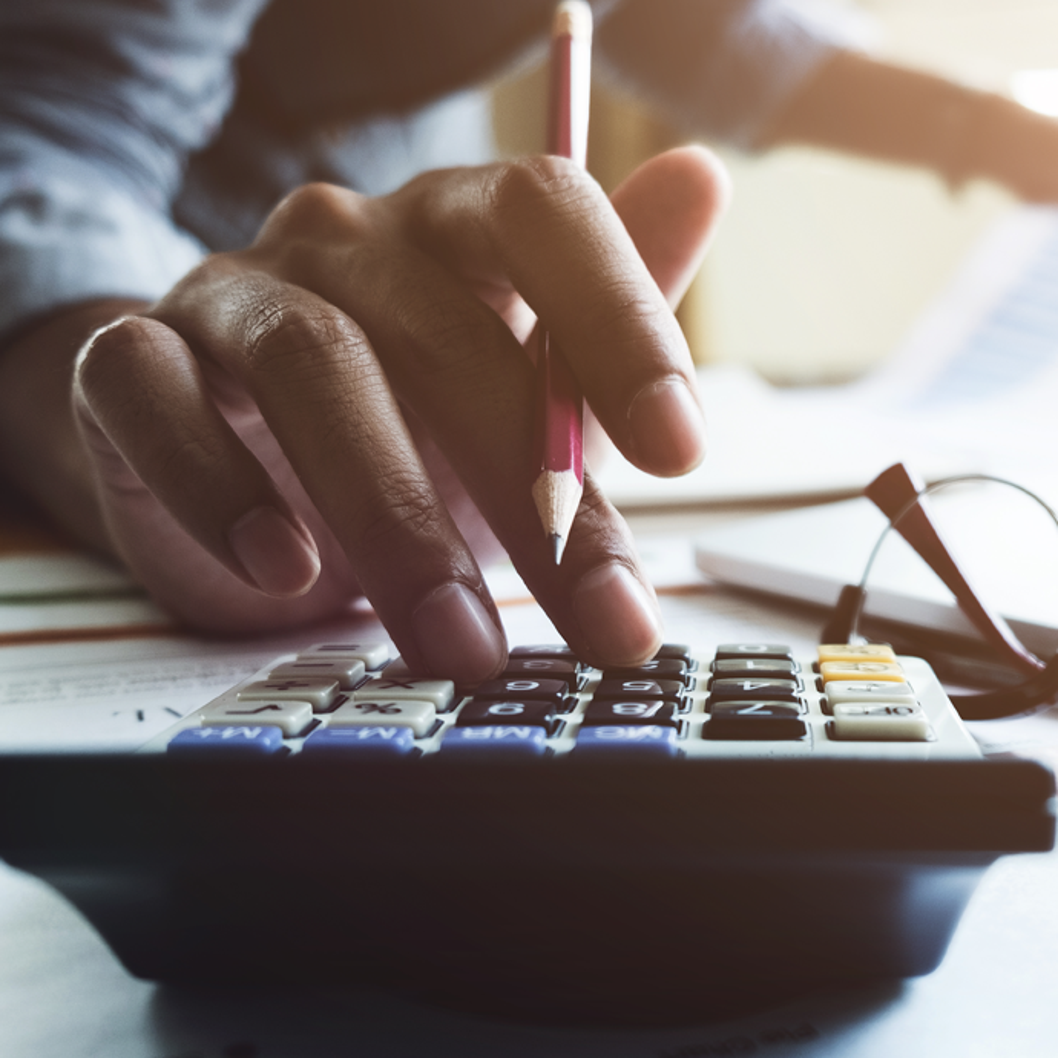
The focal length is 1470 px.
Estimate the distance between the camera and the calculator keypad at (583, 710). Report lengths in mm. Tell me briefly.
230 mm from the camera.
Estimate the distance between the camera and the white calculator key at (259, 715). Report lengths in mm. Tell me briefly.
220 mm from the camera.
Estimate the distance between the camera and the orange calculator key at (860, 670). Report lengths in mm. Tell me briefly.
245 mm from the camera.
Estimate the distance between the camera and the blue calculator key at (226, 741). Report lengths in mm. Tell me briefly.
206 mm from the camera.
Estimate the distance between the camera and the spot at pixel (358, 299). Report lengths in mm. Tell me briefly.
315 mm from the camera.
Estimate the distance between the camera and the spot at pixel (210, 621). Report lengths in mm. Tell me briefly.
357 mm from the camera.
